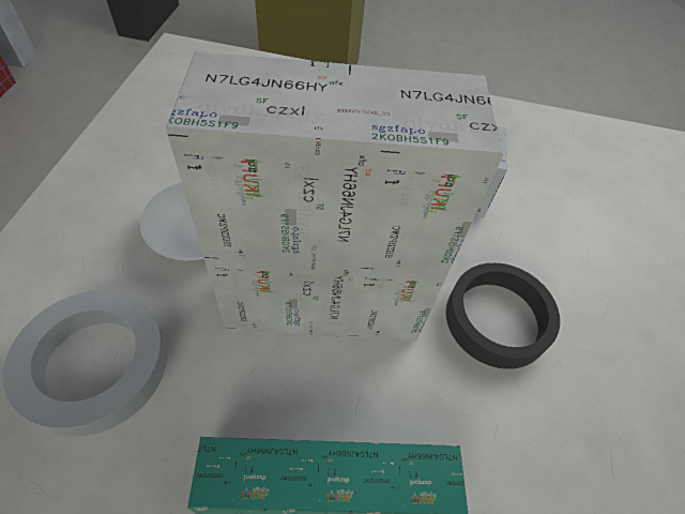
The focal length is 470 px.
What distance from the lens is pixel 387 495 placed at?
0.311 meters

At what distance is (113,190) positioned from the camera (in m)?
0.493

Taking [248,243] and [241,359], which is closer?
[248,243]

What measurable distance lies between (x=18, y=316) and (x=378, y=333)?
310 mm

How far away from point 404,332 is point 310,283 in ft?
0.351

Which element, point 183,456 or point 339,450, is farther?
point 183,456

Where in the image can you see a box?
(331, 189)

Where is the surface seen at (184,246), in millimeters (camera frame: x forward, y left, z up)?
(453, 152, 10)

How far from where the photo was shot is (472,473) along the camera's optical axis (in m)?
0.358

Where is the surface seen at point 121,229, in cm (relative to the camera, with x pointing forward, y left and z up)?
(46.5, 21.9, 2.7)

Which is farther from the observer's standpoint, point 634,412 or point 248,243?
point 634,412

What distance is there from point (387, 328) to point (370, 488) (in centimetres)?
12.8

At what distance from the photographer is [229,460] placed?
0.316m

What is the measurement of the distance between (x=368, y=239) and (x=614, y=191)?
395mm

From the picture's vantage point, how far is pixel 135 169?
0.512 meters

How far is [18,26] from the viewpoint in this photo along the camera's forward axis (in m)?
1.952

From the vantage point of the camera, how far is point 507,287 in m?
0.455

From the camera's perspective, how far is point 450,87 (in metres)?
0.265
